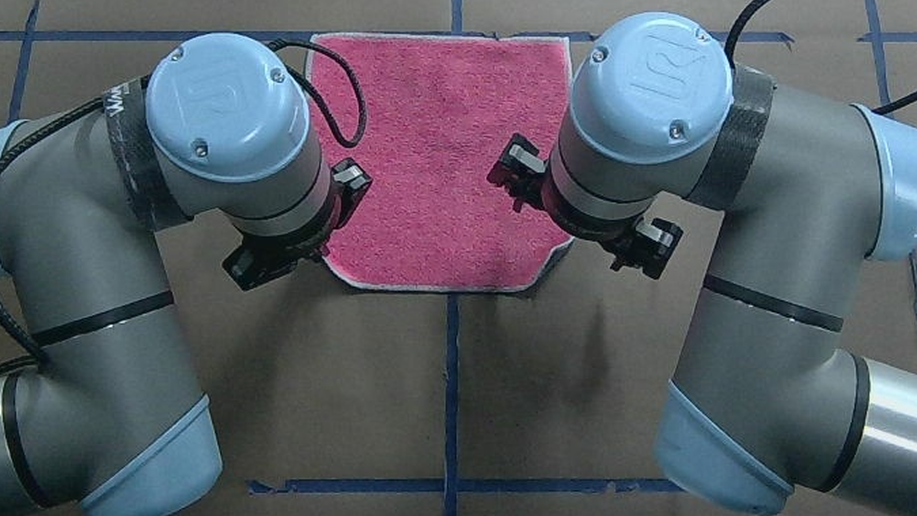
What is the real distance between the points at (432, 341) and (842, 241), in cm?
39.6
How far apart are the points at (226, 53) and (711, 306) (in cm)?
28.7
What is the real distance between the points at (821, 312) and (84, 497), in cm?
39.0
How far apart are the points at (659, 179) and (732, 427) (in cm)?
13.1
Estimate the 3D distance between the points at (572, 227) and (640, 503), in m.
0.26
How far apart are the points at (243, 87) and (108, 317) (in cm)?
13.8
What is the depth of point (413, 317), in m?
0.80
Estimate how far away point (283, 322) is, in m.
0.80
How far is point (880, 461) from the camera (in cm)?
47.4
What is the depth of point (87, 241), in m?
0.49
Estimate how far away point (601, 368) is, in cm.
79.0
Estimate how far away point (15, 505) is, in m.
0.48
